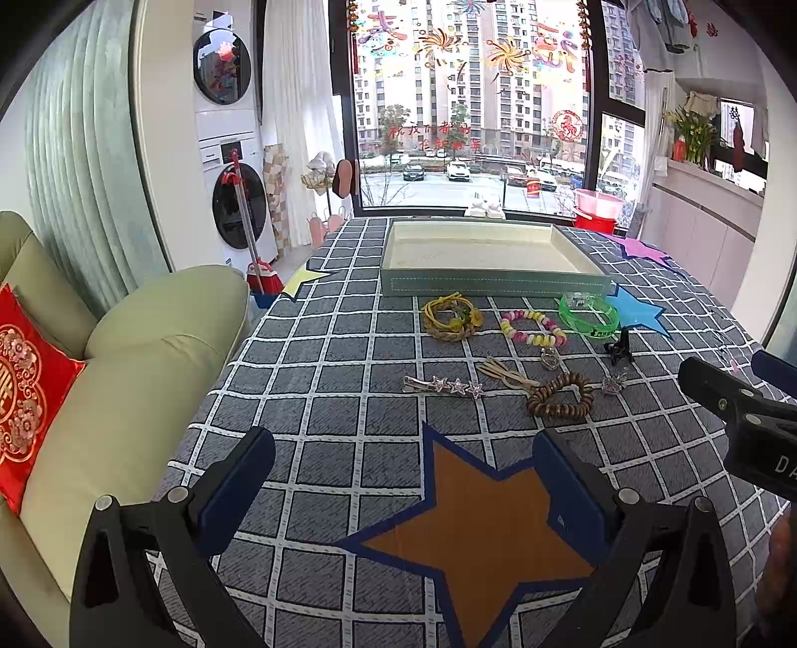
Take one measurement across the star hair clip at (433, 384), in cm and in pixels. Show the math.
True size ≈ 6.2 cm
Endpoints: (403, 382), (484, 390)
Apparent size = √((484 - 403)² + (390 - 382)²) = 81 px
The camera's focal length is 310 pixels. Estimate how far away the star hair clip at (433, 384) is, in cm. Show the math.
Depth = focal length × true size / apparent size = 310 × 6.2 / 81 = 23.7 cm
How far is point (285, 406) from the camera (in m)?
0.23
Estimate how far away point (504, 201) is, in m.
1.99
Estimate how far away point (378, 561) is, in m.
0.13
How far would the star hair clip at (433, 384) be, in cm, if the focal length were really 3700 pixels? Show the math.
Depth = focal length × true size / apparent size = 3700 × 6.2 / 81 = 283.2 cm
